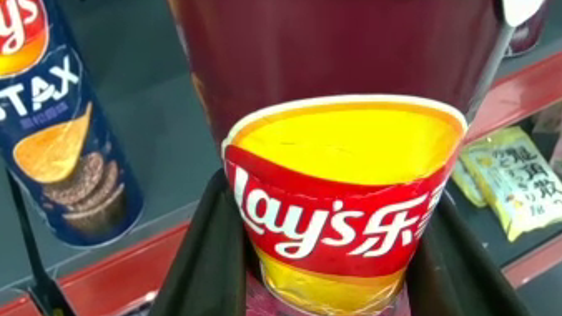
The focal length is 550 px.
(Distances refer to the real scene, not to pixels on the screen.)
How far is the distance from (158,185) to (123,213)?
0.127ft

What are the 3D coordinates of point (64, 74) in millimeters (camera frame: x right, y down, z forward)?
(-107, -41, 276)

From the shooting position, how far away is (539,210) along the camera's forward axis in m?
0.816

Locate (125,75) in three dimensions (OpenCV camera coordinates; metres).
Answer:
(-0.130, -0.068, 0.469)

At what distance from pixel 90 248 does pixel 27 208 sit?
71 mm

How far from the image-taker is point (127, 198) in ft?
1.121

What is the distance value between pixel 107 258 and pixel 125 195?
41 mm

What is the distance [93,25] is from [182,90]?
0.150 m

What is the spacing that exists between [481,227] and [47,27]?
0.716 metres

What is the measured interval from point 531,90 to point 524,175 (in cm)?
46.4

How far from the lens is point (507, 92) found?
0.426 metres

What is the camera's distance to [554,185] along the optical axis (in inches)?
33.25

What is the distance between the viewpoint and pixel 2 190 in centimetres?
39.4

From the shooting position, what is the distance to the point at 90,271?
1.097 ft

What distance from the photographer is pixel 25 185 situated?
31.3 centimetres

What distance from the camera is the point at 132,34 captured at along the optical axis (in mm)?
515

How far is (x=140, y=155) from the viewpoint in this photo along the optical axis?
397 mm

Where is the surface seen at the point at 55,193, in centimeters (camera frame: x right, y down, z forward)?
(-12.9, 2.1, 31.2)
